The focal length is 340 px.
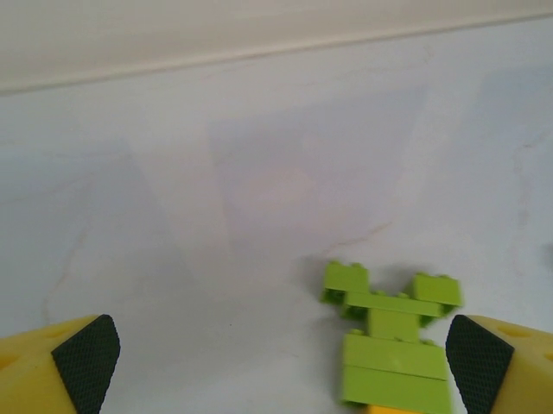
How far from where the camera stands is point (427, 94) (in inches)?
16.05

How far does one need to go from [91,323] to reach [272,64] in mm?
417

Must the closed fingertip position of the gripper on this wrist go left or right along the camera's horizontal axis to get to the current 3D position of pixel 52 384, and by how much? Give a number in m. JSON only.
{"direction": "left", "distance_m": 0.047}

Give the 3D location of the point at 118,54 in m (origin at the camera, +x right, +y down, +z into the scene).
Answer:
(-0.204, -0.196, 0.434)

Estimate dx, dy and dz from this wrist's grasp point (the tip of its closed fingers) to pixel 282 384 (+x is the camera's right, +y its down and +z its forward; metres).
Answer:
(0.002, 0.085, 0.134)

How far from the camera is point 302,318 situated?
25.3 centimetres

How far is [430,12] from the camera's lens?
19.96 inches

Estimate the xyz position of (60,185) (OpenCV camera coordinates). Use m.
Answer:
(-0.208, -0.021, 0.322)

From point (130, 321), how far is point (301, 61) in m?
0.36

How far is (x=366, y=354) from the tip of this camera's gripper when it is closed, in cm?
14.3

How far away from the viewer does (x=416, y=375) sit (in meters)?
0.20

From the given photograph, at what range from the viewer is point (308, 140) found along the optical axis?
360mm

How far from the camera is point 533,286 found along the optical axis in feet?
0.88

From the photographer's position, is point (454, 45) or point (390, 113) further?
point (454, 45)

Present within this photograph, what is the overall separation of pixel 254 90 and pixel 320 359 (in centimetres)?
30.4

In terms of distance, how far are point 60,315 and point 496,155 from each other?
1.394 feet

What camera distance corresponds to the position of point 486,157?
34.9 cm

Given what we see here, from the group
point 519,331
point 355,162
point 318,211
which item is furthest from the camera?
point 355,162

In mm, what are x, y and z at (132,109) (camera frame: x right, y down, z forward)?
(-165, -112, 387)

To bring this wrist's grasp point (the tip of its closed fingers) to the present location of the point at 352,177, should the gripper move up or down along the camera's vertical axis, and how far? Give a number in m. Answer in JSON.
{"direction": "up", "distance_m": 0.063}

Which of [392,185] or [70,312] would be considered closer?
[70,312]

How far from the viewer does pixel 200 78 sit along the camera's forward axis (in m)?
0.42

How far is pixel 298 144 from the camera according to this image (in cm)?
35.7

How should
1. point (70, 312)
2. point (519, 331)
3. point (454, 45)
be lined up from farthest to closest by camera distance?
point (454, 45) → point (70, 312) → point (519, 331)

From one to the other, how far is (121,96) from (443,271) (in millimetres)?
389

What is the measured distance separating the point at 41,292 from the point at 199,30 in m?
0.36

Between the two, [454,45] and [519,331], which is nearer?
[519,331]
